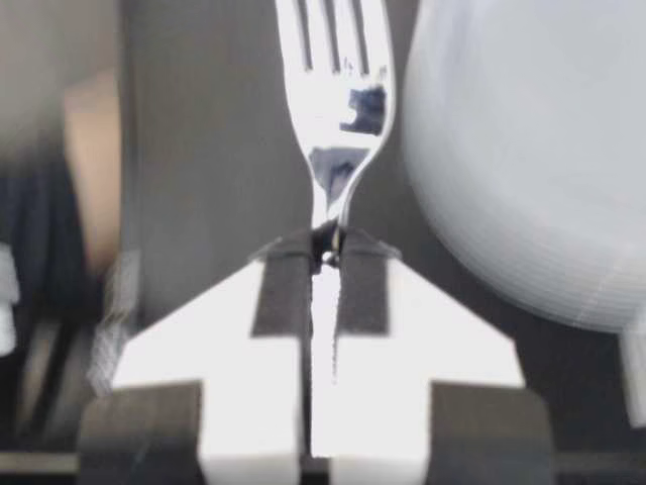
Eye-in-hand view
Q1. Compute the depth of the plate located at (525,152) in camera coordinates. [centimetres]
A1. 34.7

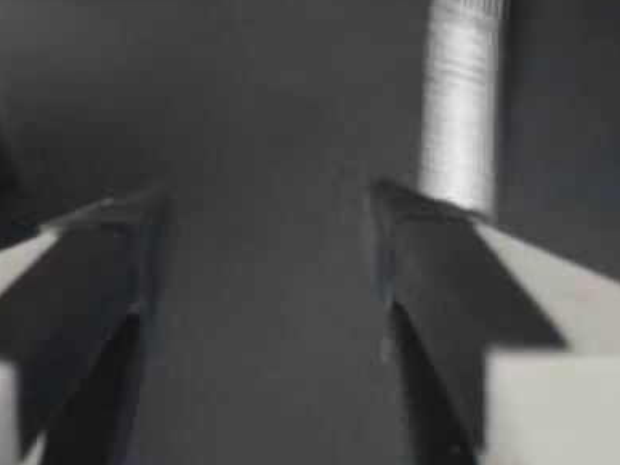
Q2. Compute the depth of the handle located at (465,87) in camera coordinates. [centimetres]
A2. 24.8

